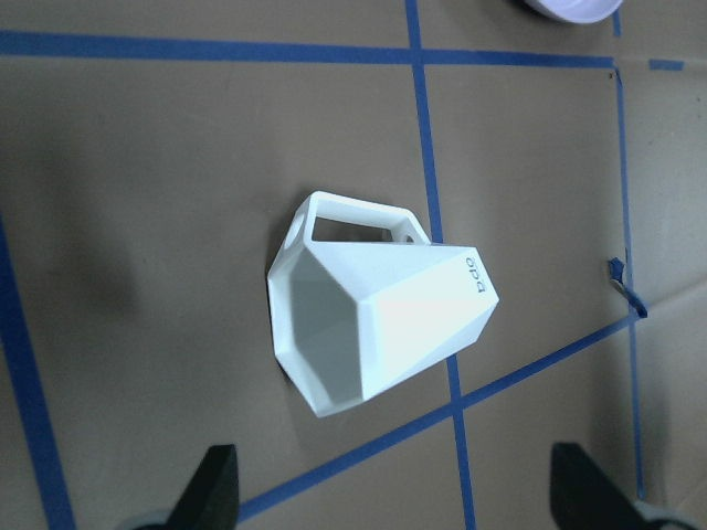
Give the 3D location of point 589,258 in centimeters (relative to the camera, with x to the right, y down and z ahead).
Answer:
(20.2, -0.5, 44.7)

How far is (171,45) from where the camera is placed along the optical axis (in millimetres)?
240

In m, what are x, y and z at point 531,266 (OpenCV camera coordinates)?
(0.137, 0.002, 0.402)

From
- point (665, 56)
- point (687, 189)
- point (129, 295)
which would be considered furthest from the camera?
point (687, 189)

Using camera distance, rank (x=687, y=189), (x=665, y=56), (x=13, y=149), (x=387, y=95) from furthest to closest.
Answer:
(x=687, y=189) → (x=665, y=56) → (x=387, y=95) → (x=13, y=149)

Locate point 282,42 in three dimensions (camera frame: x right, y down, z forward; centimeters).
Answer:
(-4.0, -11.8, 27.1)

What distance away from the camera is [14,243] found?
20.8cm

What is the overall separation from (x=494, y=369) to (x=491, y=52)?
23.0 cm

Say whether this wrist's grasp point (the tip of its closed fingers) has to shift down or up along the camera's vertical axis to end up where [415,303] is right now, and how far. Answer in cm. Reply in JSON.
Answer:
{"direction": "up", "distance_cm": 4.0}

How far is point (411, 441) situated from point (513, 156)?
218 millimetres

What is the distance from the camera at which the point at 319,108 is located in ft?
0.939

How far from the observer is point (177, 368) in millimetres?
248

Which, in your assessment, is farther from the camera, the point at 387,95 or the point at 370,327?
the point at 387,95

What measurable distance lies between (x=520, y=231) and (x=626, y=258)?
160 millimetres

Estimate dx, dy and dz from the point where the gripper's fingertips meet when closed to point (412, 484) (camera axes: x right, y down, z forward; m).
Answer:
(0.025, 0.089, 0.182)

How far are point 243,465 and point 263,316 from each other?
3.13 inches

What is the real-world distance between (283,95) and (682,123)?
0.461 metres

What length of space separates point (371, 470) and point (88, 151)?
0.240 meters

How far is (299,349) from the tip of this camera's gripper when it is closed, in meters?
0.107

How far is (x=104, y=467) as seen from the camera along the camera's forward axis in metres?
0.232

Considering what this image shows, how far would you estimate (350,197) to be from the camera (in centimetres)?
30.1

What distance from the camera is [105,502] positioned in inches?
9.16

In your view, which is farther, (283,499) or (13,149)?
(283,499)

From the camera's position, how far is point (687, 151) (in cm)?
54.1

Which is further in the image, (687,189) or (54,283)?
(687,189)

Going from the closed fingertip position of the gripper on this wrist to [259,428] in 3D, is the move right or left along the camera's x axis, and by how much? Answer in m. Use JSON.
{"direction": "left", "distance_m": 0.065}

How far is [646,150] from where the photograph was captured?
49.3 centimetres
